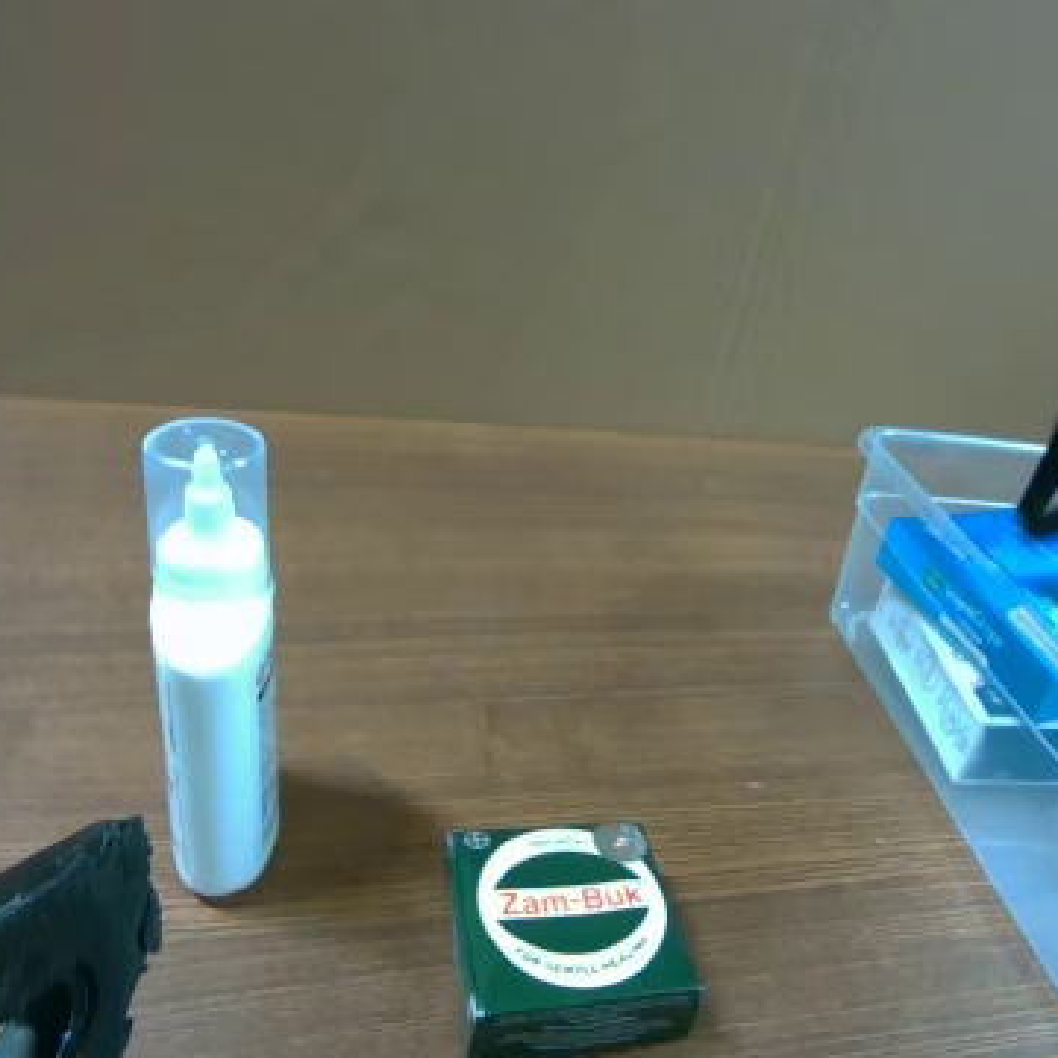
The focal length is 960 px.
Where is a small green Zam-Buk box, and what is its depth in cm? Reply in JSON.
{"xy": [580, 983], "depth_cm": 25.6}
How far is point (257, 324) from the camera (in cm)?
55.4
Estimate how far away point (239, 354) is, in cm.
56.1
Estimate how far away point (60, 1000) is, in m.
0.082
